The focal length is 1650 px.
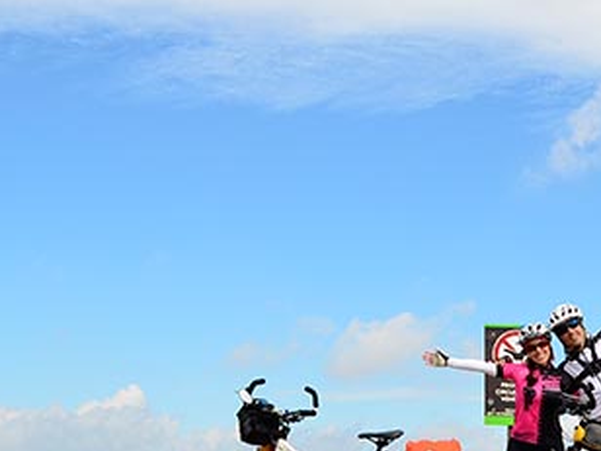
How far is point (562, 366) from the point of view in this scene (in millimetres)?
12276

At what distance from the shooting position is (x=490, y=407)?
1783cm

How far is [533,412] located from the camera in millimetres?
12104

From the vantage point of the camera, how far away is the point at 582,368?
1225 centimetres

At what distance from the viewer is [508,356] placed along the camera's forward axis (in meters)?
12.4

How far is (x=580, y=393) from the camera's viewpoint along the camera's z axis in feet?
40.1
